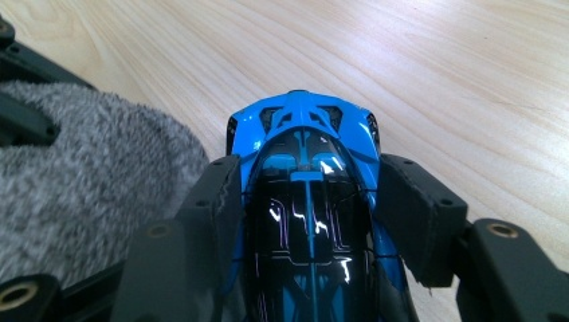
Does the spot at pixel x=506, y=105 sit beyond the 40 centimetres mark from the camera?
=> no
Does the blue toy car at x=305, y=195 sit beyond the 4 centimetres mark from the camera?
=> yes
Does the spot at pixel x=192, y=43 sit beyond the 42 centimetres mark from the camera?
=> no
